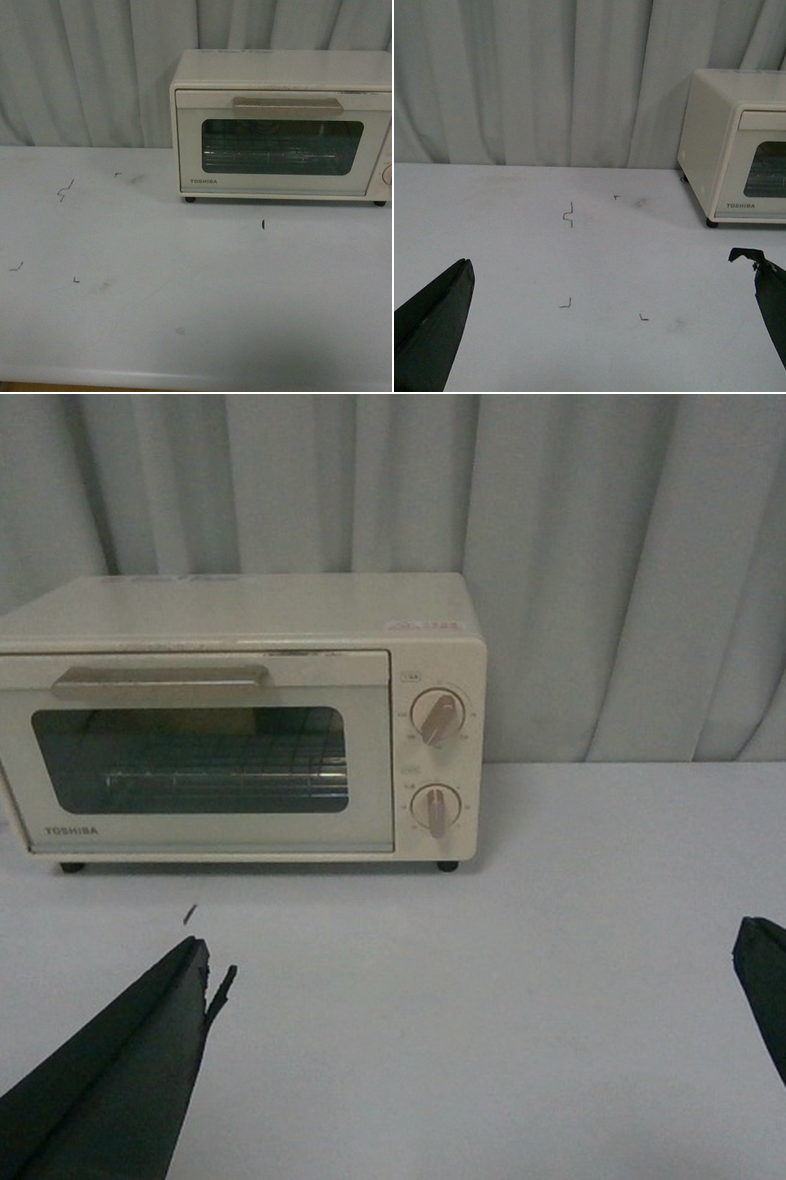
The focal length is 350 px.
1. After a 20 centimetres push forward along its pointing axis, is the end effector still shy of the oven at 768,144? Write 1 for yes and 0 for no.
1
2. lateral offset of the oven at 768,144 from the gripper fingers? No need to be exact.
From here, 24 centimetres to the right.
